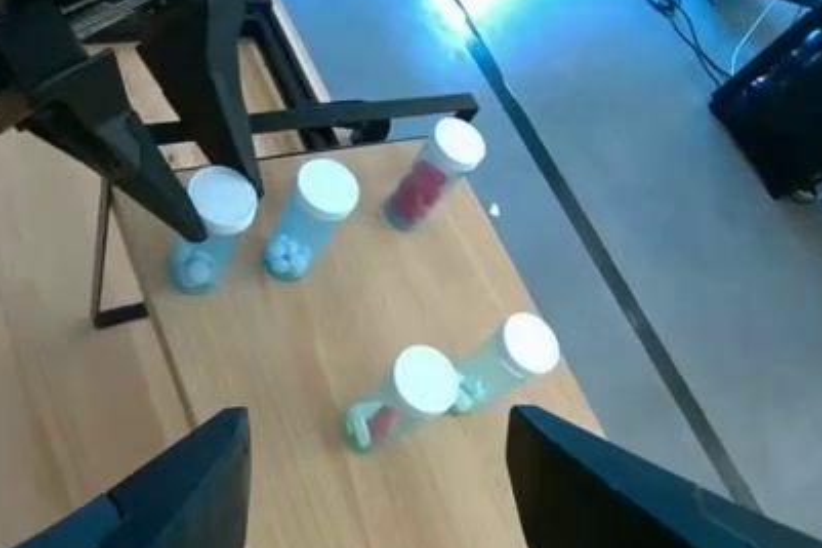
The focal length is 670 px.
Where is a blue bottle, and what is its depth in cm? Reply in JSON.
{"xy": [324, 198], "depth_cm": 26.5}
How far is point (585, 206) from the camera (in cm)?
201.2
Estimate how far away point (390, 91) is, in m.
1.927
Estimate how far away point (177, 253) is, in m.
0.290
